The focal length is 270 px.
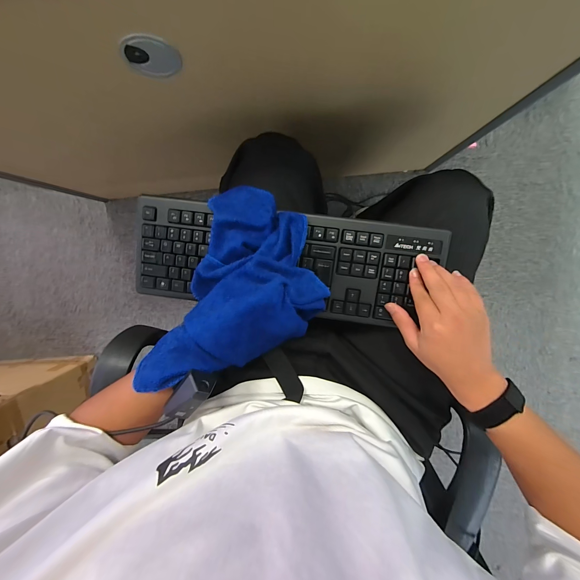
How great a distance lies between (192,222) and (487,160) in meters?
0.984

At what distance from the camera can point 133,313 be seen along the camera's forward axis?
39.71 inches

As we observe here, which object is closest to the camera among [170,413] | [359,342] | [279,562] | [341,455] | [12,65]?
[279,562]

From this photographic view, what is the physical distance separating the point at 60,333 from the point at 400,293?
1.271 metres

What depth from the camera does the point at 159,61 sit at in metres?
0.315

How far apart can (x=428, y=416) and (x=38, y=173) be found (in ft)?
4.406

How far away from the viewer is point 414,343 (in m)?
0.356

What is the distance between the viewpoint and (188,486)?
235mm

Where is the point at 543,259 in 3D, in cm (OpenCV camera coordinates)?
(84.6, -10.5, 90.5)

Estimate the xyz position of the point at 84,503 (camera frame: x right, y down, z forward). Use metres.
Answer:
(-0.168, 0.174, 0.219)

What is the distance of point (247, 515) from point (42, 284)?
4.076 ft

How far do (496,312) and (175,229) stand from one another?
1.053 m

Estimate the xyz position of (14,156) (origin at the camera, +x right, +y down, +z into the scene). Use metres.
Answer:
(-0.875, -0.424, 0.820)

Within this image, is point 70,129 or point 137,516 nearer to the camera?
point 137,516

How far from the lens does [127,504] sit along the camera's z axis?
0.671 ft

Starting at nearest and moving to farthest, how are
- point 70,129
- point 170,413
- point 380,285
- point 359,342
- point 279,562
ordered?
point 279,562, point 170,413, point 380,285, point 359,342, point 70,129

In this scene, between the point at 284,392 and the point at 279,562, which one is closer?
the point at 279,562

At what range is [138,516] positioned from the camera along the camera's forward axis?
20.0 centimetres

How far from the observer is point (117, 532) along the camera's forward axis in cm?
18.7

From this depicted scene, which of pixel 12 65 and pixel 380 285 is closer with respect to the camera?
pixel 380 285

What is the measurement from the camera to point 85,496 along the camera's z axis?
22.3 centimetres

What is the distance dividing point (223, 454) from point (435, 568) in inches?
7.67

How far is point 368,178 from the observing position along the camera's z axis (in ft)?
2.937
